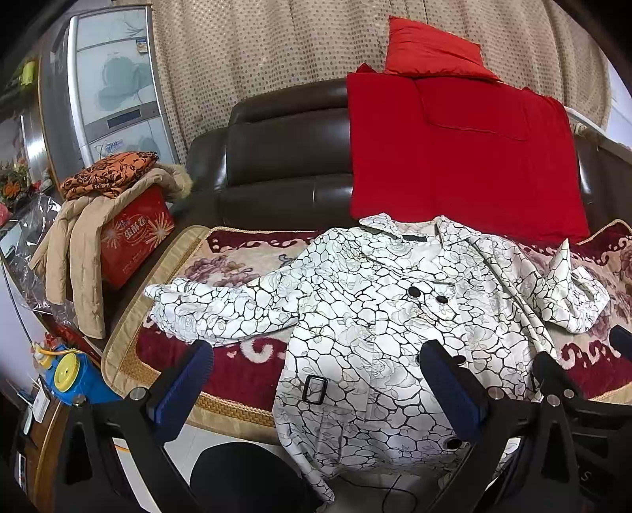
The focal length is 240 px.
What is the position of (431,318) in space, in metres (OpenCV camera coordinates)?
(0.182, 0.072, 0.343)

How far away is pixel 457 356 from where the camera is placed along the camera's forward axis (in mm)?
280

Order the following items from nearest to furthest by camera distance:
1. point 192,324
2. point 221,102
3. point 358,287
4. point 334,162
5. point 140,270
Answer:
1. point 192,324
2. point 358,287
3. point 140,270
4. point 334,162
5. point 221,102

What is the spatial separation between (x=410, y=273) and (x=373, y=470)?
14.20 inches

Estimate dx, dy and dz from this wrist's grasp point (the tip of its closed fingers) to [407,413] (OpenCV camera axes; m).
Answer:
(0.115, 0.141, 0.120)

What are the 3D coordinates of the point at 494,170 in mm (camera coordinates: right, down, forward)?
(519, -296, 512)

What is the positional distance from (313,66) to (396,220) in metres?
0.712

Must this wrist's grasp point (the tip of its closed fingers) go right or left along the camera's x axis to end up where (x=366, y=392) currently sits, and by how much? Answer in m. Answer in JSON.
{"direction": "right", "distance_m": 0.064}

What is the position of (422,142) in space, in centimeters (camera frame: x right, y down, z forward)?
(30.5, -37.2, 57.3)

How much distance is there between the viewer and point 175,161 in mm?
948

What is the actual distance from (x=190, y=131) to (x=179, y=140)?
0.070 m

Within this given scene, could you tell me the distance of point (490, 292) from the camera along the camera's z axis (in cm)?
35.4

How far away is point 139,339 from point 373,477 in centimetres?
55.9

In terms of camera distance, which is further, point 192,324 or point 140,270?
point 140,270

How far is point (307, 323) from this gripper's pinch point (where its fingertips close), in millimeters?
222

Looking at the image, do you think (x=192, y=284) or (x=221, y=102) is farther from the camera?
(x=221, y=102)

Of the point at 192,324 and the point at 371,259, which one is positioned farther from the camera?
the point at 371,259

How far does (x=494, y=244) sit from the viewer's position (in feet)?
1.283

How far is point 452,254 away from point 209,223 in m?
0.720

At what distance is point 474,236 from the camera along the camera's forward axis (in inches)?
17.15

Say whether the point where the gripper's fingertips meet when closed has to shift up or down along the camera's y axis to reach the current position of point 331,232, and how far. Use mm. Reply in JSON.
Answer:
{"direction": "up", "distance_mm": 118}

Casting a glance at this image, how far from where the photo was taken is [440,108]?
539mm

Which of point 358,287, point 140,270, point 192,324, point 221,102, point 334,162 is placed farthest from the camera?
point 221,102

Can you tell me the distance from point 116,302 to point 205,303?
1.020ft

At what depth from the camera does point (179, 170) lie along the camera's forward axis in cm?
74.8

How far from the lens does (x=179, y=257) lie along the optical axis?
24.35 inches

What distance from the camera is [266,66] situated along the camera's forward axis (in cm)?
70.2
